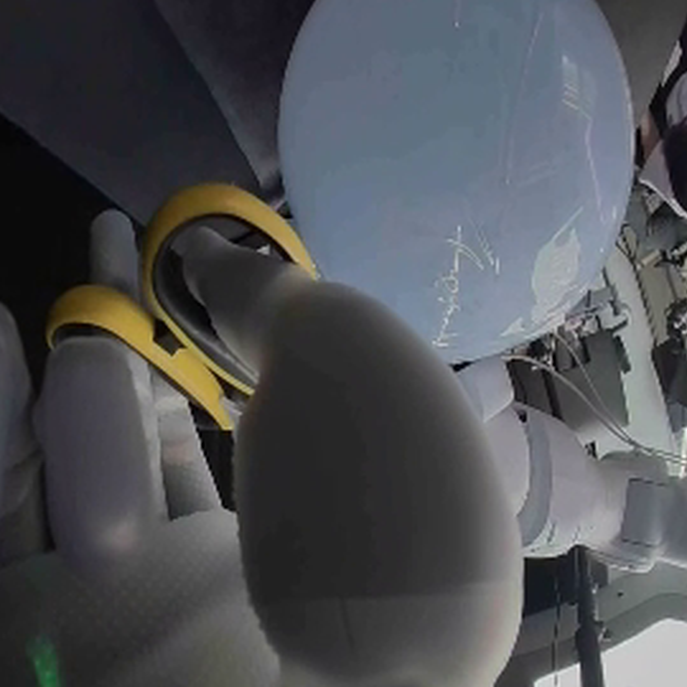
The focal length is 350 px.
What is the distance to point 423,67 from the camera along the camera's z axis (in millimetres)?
103

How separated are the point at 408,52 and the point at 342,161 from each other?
0.134ft

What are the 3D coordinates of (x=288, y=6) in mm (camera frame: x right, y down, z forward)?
(-21, -164, 171)

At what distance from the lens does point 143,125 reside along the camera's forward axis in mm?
204

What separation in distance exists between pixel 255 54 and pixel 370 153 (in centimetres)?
13.5

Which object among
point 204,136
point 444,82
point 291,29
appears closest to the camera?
point 444,82

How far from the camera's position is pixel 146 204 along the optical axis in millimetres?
270

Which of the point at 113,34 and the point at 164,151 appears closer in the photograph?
the point at 113,34

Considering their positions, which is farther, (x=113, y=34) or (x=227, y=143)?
(x=227, y=143)

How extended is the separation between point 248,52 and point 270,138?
71mm

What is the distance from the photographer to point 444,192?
0.378 feet

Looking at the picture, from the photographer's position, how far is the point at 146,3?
13.7 cm

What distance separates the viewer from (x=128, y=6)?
13.2cm

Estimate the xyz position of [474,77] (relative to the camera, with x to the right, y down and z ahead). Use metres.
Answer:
(0.047, -0.066, 0.098)

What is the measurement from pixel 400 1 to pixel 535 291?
0.316 ft

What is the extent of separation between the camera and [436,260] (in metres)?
0.13

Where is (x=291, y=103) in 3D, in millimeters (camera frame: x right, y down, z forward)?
(-18, -84, 136)

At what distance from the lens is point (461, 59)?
98 millimetres

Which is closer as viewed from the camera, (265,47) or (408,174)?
(408,174)

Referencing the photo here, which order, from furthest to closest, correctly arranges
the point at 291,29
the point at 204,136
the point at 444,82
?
the point at 204,136 > the point at 291,29 > the point at 444,82

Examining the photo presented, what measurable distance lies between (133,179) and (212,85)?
0.10 meters

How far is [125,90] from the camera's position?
175 mm

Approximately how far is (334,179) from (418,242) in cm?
3.7
